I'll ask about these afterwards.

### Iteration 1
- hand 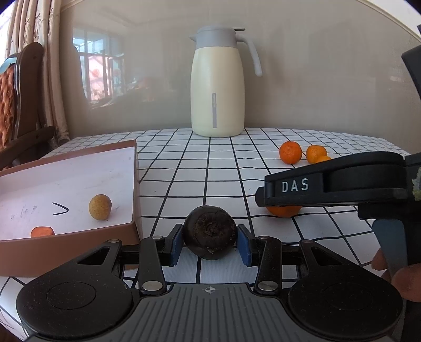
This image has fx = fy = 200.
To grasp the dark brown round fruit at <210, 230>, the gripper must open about 4 centimetres.

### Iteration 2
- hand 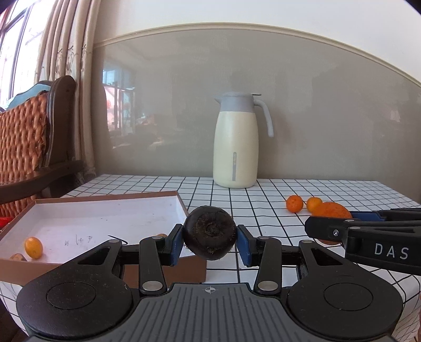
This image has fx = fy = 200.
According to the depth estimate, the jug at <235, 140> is 51 centimetres from the camera.
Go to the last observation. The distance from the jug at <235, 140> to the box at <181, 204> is 26 centimetres.
